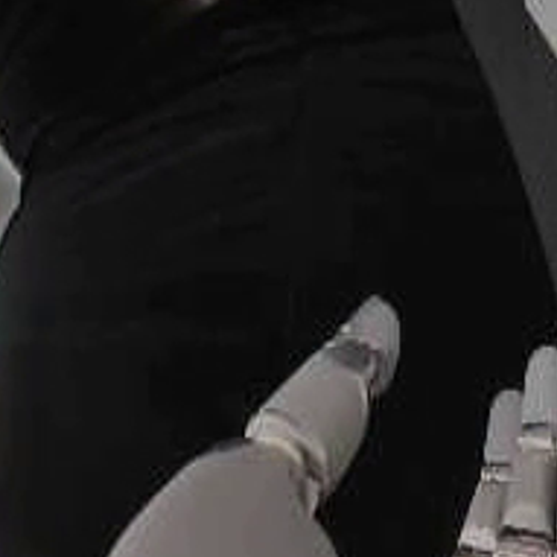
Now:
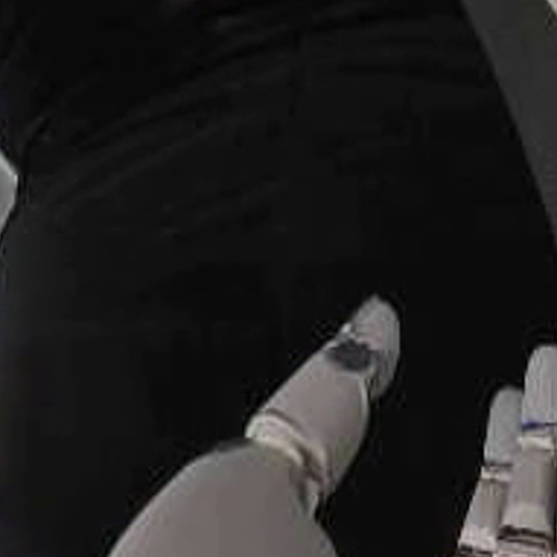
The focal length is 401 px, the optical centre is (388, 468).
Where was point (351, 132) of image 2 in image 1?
[351, 144]
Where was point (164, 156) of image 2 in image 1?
[167, 162]
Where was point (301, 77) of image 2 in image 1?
[303, 88]
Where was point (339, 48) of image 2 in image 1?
[341, 60]
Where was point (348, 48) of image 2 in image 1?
[349, 60]
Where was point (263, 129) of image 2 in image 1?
[266, 139]
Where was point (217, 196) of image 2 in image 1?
[219, 204]
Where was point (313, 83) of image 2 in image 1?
[315, 94]
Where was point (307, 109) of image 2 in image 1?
[309, 120]
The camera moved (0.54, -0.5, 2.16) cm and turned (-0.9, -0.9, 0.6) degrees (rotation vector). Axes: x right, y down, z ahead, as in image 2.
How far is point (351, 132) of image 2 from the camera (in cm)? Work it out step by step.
Same point in image 1: (351, 144)
Lens distortion: too large to triangulate
Estimated depth ≈ 81.4 cm
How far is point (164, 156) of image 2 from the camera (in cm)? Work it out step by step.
Same point in image 1: (167, 162)
Lens distortion: too large to triangulate
Estimated depth ≈ 86.0 cm
